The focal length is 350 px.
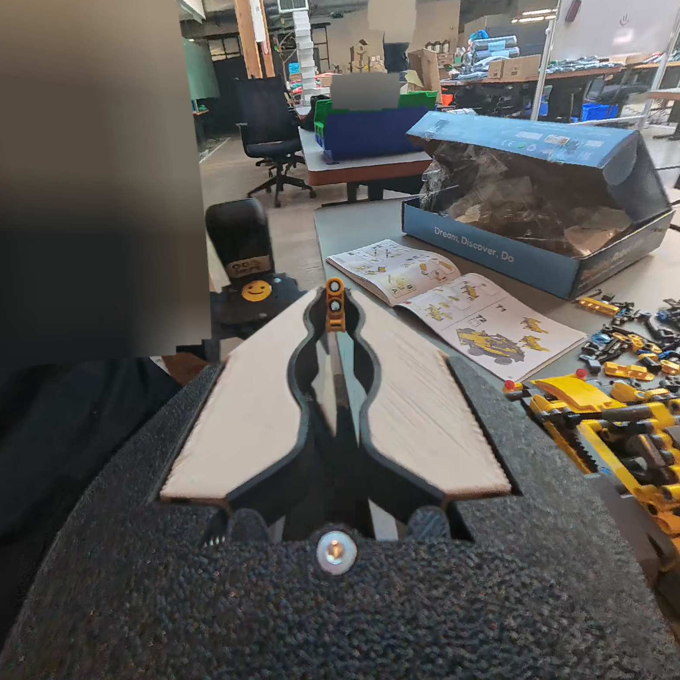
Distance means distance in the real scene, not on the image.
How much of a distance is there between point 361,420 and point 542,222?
0.515 m

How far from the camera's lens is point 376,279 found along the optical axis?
1.615 feet

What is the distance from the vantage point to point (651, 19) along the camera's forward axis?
2.365 meters

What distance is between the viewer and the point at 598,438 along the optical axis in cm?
22.3

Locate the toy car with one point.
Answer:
[628,444]

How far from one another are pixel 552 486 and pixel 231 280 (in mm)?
295

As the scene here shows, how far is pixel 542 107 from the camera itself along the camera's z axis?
3.118m

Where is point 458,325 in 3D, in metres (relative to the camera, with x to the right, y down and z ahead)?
(0.138, -0.019, 0.411)

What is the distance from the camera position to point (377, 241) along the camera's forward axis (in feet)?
2.108

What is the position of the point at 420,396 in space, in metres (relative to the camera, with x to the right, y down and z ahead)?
(0.019, 0.013, 0.085)

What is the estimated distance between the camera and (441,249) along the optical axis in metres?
0.590

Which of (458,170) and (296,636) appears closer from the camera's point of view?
(296,636)

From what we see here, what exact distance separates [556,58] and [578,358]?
127.08 inches

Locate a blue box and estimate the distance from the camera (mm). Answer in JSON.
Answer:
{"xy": [541, 198], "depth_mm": 514}

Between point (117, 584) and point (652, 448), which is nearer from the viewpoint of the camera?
point (117, 584)

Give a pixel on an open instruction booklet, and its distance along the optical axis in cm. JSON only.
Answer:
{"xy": [455, 307], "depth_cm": 43.1}

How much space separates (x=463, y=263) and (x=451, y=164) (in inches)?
6.18

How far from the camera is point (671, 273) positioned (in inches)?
18.63

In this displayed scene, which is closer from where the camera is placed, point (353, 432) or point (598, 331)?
point (353, 432)

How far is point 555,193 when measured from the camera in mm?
513
